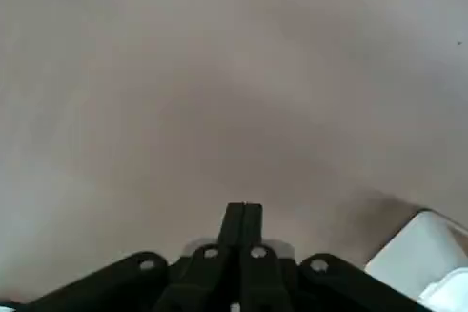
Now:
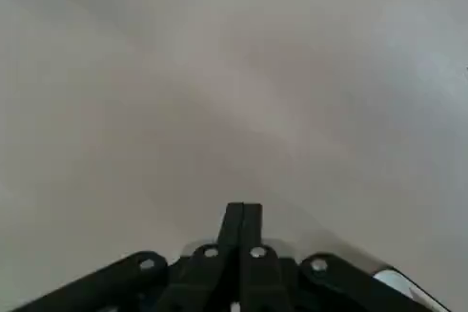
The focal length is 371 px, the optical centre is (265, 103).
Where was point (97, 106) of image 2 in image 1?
[181, 121]
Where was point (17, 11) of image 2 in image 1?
[116, 62]
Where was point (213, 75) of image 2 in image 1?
[264, 84]
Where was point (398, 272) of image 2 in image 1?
[435, 212]
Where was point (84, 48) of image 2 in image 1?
[167, 80]
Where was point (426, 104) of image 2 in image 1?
[430, 78]
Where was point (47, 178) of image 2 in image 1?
[149, 182]
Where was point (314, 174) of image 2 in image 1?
[351, 145]
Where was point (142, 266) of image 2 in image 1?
on the gripper
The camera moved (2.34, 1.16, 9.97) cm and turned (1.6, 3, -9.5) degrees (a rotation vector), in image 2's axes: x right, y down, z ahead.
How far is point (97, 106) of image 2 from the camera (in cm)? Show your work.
In image 1: (181, 121)
Lens distortion: small
Without the rotation = (181, 121) rotated by (-1.6, -3, 9.5) degrees = (158, 116)
Disparity in x = 158 - 97 = 61 px
Pixels from centre = 158 - 265 = -107 px
Depth = (focal length * move right - pixels from centre * move ahead) / disparity = (371 * 2.34 - (-107) * 9.97) / 61 = (868.14 - (-1066.79)) / 61 = 1934.93 / 61 = 31.7 cm
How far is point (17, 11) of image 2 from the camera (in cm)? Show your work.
In image 1: (116, 62)
Lens distortion: small
Without the rotation = (116, 62) rotated by (-1.6, -3, 9.5) degrees = (102, 46)
Disparity in x = 102 - 17 = 85 px
Pixels from centre = 102 - 265 = -163 px
Depth = (focal length * move right - pixels from centre * move ahead) / disparity = (371 * 2.34 - (-163) * 9.97) / 85 = (868.14 - (-1625.11)) / 85 = 2493.25 / 85 = 29.3 cm
